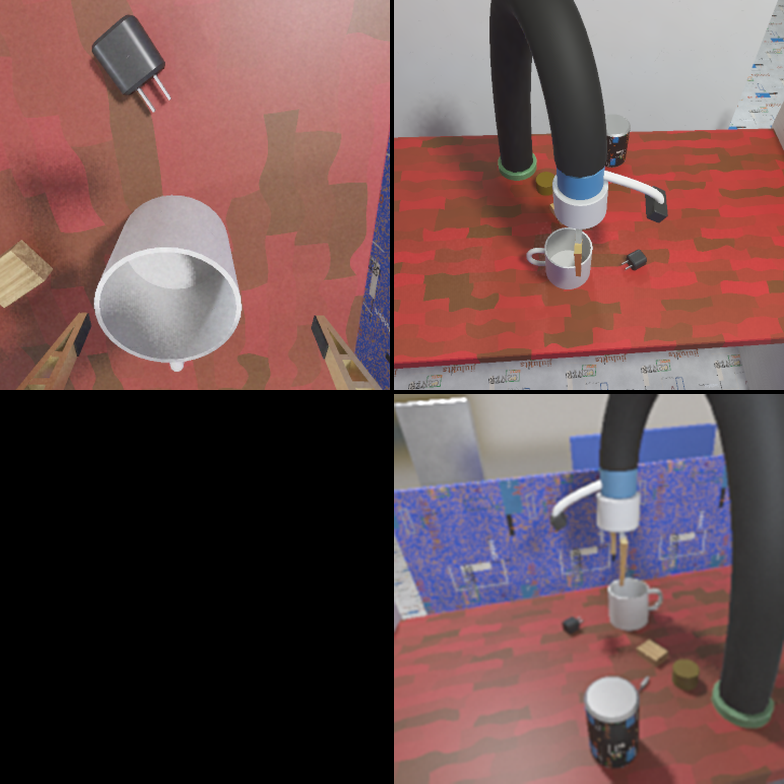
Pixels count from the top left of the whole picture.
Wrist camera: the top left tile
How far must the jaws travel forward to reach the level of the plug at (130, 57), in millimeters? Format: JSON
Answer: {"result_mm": 91}
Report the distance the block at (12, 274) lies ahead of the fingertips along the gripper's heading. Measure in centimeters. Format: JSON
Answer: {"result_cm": 9.2}
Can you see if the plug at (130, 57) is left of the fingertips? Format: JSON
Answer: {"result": true}
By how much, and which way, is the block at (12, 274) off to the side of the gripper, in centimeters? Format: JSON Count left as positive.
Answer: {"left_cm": 15.3}
